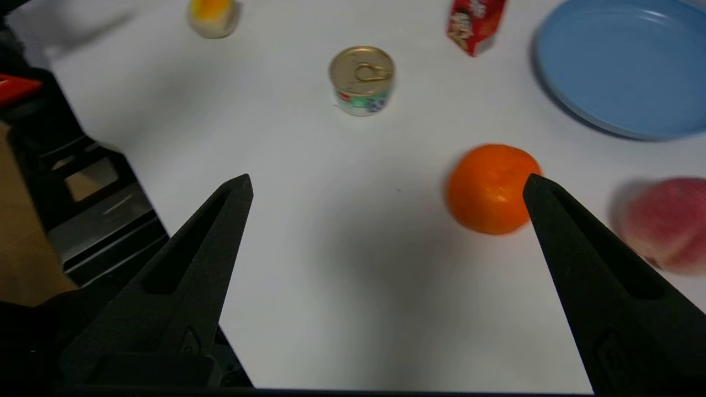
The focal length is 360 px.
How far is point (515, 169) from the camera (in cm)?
26.0
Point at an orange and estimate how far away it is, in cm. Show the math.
Pixel: (491, 187)
Edges: (478, 232), (504, 144)
Apparent size = sqrt((504 - 478)^2 + (232 - 144)^2) = 92 px
Real size ≈ 7.3 cm
Distance from the camera = focal length * real size / apparent size = 360 * 7.3 / 92 = 28.6 cm
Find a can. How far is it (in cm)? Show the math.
Pixel: (362, 80)
Edges: (361, 46), (361, 116)
Apparent size = 116 - 46 = 70 px
Real size ≈ 7.2 cm
Distance from the camera = focal length * real size / apparent size = 360 * 7.2 / 70 = 37.0 cm
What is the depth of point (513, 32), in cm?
41.4
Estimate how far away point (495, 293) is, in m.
0.296
